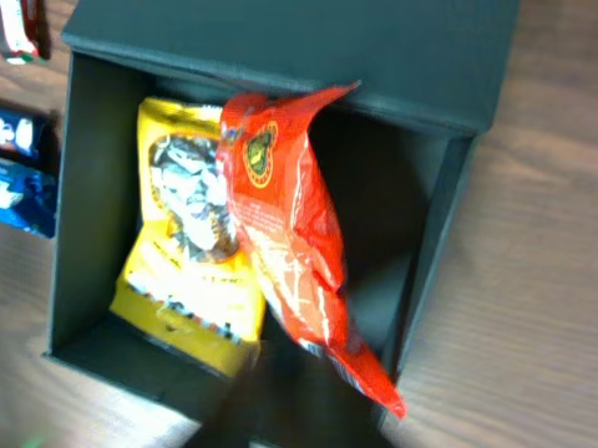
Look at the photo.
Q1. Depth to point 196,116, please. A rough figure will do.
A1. 24 centimeters

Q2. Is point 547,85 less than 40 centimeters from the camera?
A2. yep

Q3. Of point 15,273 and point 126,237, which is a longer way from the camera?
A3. point 15,273

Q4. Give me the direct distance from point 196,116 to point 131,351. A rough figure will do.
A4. 16 centimeters

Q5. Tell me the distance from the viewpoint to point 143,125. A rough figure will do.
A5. 24 centimeters

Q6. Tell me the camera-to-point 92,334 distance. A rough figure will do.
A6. 26 centimeters

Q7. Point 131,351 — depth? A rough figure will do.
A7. 26 centimeters

